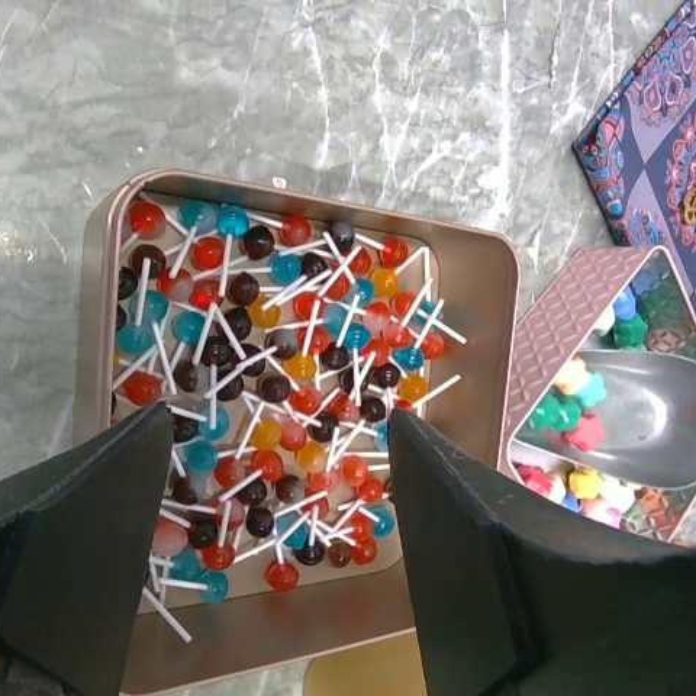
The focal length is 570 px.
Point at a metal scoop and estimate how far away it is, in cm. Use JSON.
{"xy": [670, 424], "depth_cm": 34.8}
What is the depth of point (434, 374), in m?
0.31
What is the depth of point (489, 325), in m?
0.28
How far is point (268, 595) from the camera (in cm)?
27.3
